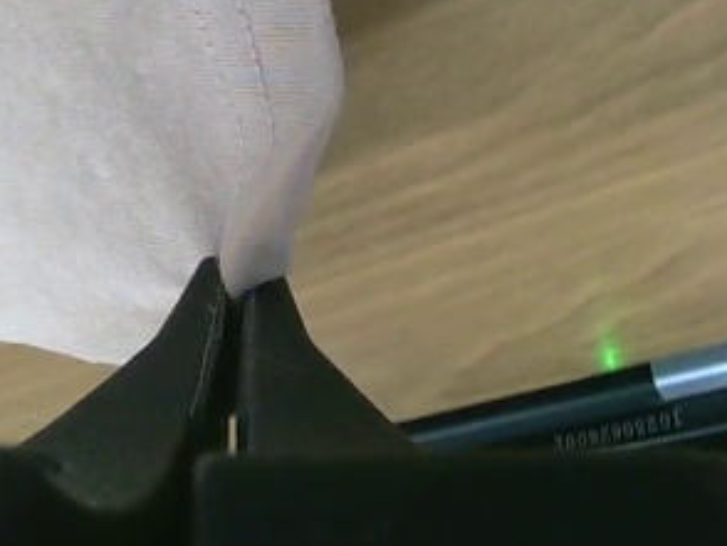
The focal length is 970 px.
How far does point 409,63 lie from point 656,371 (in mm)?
125

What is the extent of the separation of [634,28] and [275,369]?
87mm

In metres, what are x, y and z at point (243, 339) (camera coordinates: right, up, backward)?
(-0.014, -0.007, -0.112)

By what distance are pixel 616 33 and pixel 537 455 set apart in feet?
0.423

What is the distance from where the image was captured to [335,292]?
21.3 centimetres

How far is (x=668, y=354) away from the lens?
0.240 metres

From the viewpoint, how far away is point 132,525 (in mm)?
47

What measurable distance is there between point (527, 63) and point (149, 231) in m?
0.080

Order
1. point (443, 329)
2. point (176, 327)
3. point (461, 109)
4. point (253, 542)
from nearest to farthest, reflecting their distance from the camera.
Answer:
point (253, 542)
point (176, 327)
point (461, 109)
point (443, 329)

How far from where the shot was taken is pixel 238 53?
15.3 centimetres

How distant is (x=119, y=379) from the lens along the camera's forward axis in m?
0.098

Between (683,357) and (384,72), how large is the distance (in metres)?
0.123

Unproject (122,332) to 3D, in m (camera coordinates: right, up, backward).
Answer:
(-0.055, -0.013, -0.221)

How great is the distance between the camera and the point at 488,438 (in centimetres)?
26.5

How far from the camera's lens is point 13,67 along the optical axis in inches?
6.05

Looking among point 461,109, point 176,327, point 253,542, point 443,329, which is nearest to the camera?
point 253,542

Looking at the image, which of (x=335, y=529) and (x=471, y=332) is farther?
(x=471, y=332)

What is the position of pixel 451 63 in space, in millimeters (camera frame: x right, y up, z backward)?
(14, 34, -156)

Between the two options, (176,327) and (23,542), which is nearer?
(23,542)

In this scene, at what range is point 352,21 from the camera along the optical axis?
14.7 cm

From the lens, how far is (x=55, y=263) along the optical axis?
0.653 feet
